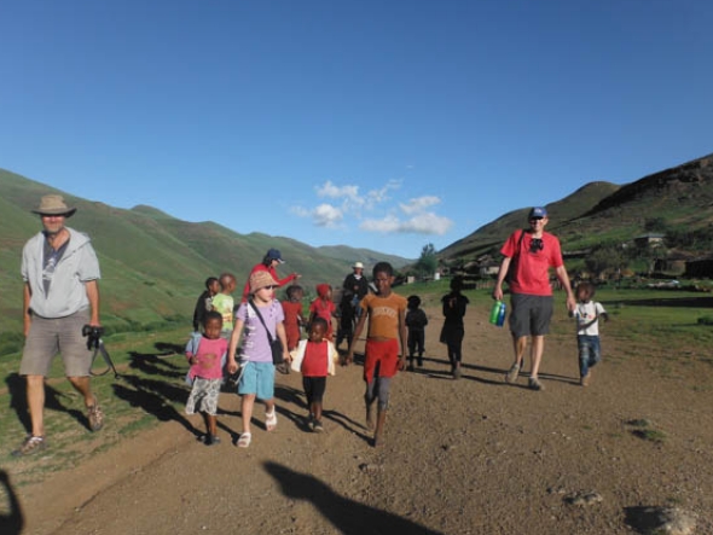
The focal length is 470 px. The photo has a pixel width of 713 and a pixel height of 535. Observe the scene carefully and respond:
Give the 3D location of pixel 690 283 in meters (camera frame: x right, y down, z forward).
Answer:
(24.51, 1.16, 35.26)

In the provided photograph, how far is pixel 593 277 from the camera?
45563 millimetres

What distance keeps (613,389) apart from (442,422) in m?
3.19

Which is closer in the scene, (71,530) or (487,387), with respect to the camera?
(71,530)

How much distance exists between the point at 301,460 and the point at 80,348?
2.65 m

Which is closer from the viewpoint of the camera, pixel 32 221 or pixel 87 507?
pixel 87 507

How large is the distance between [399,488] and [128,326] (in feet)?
67.3

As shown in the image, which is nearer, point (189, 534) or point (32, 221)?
point (189, 534)

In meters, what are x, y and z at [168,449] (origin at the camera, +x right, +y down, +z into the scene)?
(-1.96, 1.90, 4.94)

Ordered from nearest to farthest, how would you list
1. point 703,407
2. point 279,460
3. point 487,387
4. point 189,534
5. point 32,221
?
point 189,534, point 279,460, point 703,407, point 487,387, point 32,221

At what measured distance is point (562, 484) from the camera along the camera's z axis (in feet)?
12.9

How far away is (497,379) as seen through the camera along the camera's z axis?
26.5ft

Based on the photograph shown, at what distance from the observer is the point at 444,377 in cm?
839

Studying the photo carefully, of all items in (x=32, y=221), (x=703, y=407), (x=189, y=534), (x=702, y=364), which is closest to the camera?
(x=189, y=534)

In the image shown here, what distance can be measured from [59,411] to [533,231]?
694cm

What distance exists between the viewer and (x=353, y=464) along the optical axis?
15.1 ft

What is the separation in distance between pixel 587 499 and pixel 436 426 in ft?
7.01

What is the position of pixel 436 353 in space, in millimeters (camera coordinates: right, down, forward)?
(1883, 2017, 11195)

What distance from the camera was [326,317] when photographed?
826 centimetres

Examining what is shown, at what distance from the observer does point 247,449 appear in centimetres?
496

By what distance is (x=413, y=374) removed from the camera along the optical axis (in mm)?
8631

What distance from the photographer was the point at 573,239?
76770mm

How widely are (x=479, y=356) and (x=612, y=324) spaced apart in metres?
7.59
